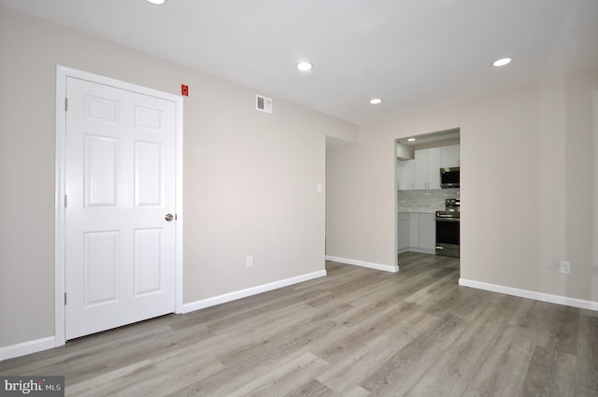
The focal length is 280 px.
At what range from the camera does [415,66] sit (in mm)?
2836

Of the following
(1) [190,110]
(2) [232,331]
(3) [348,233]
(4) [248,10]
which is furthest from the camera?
(3) [348,233]

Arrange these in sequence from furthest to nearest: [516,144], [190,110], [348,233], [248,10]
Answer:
1. [348,233]
2. [516,144]
3. [190,110]
4. [248,10]

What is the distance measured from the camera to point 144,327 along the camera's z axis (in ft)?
8.11

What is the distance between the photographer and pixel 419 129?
4.20m

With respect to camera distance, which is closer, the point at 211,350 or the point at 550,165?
the point at 211,350

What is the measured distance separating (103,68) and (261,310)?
2.64 metres

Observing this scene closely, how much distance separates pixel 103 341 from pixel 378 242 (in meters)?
3.82

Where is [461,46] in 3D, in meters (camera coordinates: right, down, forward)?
(1.43, -1.34, 2.45)

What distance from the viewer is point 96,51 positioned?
2322 millimetres

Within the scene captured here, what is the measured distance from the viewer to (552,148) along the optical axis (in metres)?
3.11

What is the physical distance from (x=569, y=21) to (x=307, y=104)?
2654mm

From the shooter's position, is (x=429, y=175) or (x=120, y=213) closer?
(x=120, y=213)

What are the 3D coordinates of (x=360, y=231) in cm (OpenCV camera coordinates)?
(109, 58, 493)

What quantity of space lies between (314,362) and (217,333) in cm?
90

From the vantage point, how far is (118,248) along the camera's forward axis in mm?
2432

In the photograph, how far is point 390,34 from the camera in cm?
229

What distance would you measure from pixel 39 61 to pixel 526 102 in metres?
4.78

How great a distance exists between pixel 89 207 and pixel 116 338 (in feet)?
3.59

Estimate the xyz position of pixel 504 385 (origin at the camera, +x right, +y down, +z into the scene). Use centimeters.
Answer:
(124, 113, 168)

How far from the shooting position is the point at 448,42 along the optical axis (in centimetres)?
239

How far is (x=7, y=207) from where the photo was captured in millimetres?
1961

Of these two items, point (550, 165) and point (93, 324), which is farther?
point (550, 165)
